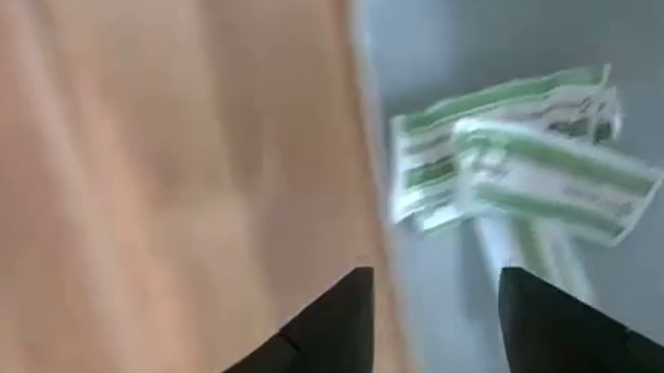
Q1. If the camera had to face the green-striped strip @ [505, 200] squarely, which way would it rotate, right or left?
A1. Right.

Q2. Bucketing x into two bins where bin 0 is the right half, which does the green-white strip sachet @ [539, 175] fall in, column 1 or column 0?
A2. Column 0.

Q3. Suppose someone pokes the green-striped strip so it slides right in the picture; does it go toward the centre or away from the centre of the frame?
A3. Away from the centre.

